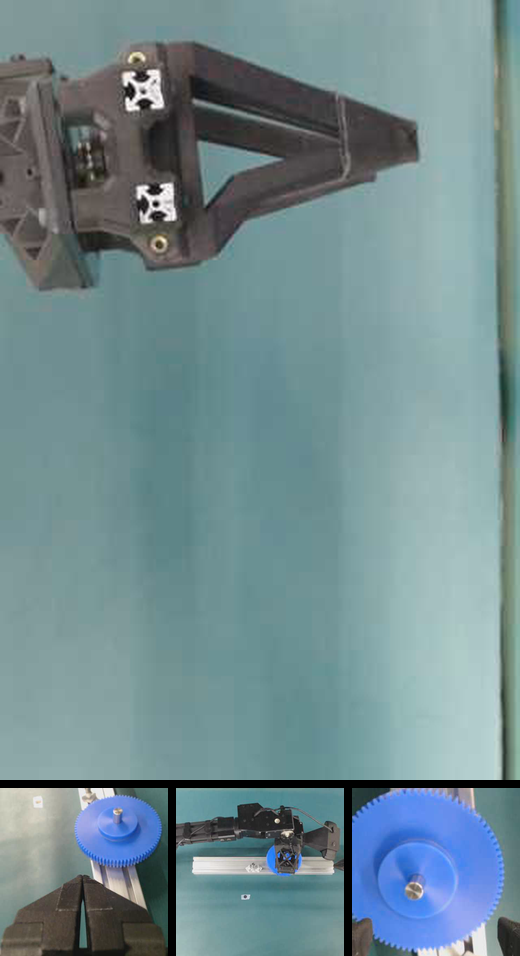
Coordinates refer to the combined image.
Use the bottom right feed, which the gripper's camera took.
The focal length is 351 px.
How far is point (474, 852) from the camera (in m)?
0.243
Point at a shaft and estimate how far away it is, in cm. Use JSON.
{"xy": [414, 890], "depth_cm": 22.7}
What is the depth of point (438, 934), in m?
0.270
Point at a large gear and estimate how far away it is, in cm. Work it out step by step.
Pixel: (419, 869)
Opposite edges: (358, 811), (479, 926)
Span in the image = √((479 - 358)² + (926 - 811)²) = 167 px
True span ≈ 11.9 cm
Depth = focal length × true span / span in the image = 351 × 11.9 / 167 = 25.0 cm
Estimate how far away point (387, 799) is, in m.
0.233
